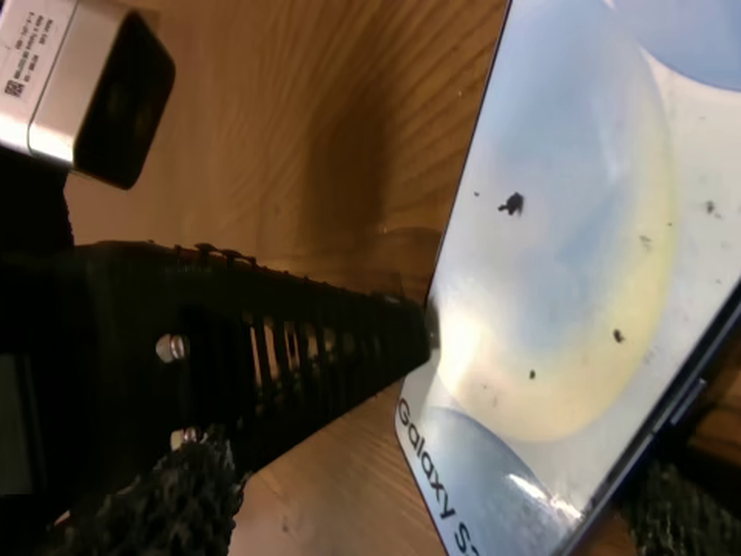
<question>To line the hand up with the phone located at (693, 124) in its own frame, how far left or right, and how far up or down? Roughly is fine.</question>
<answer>right: 4 cm and up: 6 cm</answer>
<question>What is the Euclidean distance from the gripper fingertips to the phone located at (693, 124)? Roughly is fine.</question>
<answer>7 cm</answer>
